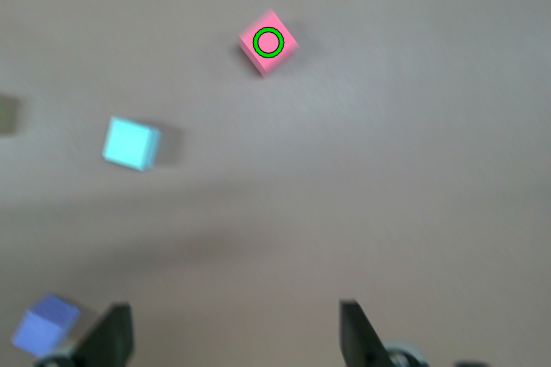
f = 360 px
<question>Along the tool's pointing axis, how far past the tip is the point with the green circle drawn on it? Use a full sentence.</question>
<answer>Along where the gripper points, the separation between its tips and the point with the green circle drawn on it is 367 millimetres.</answer>
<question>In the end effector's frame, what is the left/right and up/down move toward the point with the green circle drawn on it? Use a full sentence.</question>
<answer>In the plane normal to the approach direction, the tool must move to align with the point with the green circle drawn on it by 25 millimetres right and 213 millimetres up.</answer>
